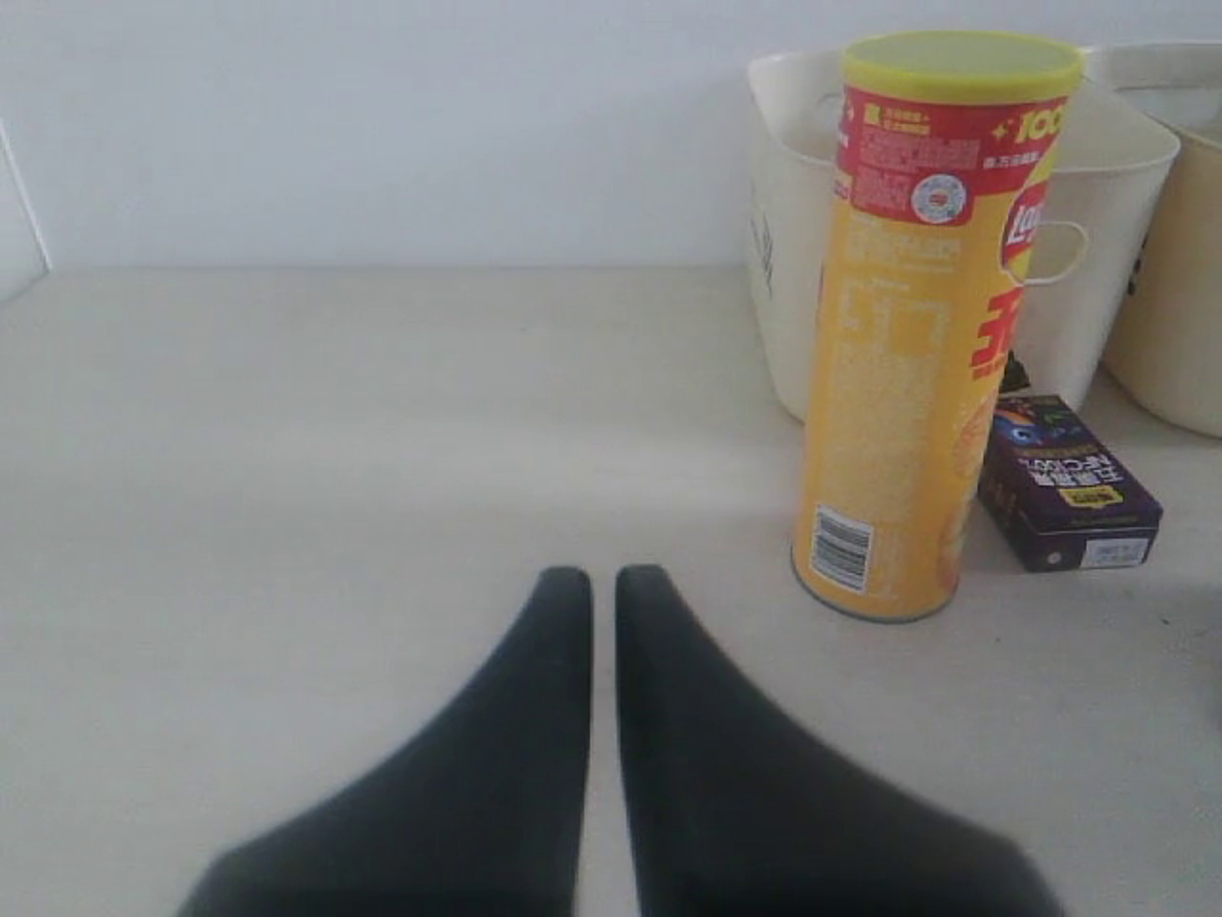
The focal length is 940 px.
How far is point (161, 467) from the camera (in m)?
0.474
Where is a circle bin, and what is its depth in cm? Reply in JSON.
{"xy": [1165, 348], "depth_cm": 46.2}
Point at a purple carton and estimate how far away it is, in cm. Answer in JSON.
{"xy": [1072, 511], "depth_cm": 36.9}
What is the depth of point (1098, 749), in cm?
31.5
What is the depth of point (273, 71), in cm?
61.5
